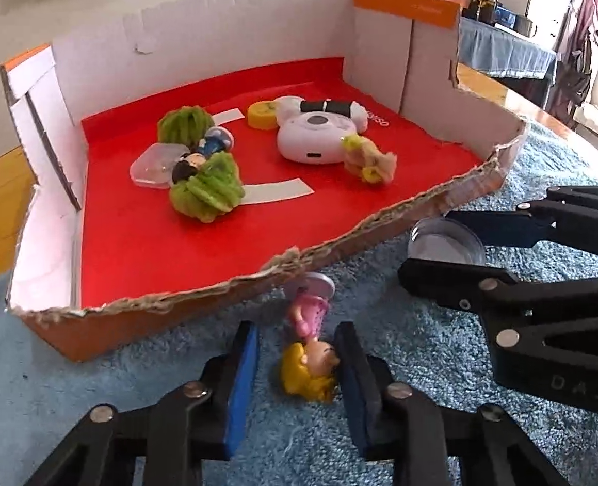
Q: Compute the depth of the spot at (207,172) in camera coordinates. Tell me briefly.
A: Roughly 5.7 inches.
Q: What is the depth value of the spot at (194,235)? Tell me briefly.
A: Looks like 6.0 inches.
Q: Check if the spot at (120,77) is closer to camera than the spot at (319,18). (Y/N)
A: Y
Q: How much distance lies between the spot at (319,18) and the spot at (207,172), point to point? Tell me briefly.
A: ~8.2 inches
